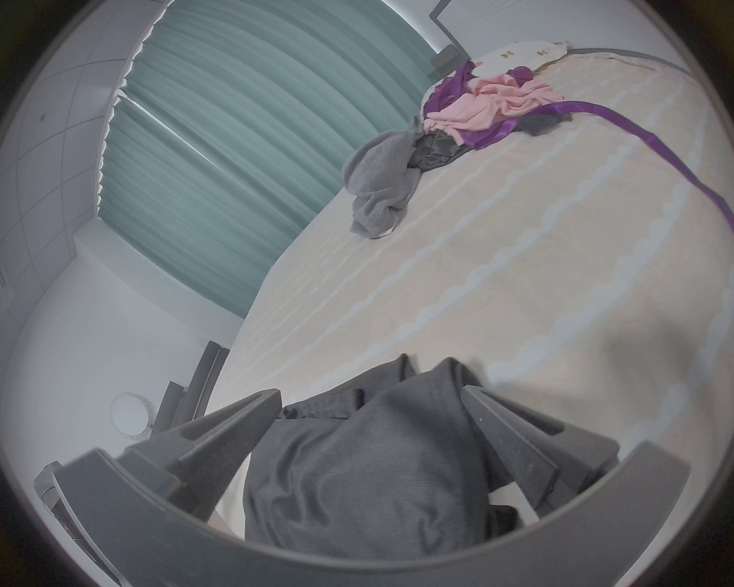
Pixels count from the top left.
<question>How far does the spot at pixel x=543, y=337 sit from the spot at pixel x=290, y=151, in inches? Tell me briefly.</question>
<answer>Going straight from the spot at pixel x=290, y=151 to the spot at pixel x=543, y=337 covers 64.9 in.</answer>
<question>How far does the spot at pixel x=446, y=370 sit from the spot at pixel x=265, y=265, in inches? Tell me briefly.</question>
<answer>Going straight from the spot at pixel x=265, y=265 to the spot at pixel x=446, y=370 covers 82.5 in.</answer>
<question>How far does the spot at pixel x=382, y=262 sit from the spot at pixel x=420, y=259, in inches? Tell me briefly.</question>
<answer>Going straight from the spot at pixel x=420, y=259 to the spot at pixel x=382, y=262 covers 2.6 in.</answer>
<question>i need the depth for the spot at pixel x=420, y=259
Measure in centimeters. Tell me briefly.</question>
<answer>The spot at pixel x=420, y=259 appears at a camera distance of 22.0 cm.</answer>
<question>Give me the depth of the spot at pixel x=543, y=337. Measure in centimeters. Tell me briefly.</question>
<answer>The range from the camera to the spot at pixel x=543, y=337 is 9.4 cm.</answer>
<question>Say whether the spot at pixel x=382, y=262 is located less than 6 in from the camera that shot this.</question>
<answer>No.</answer>
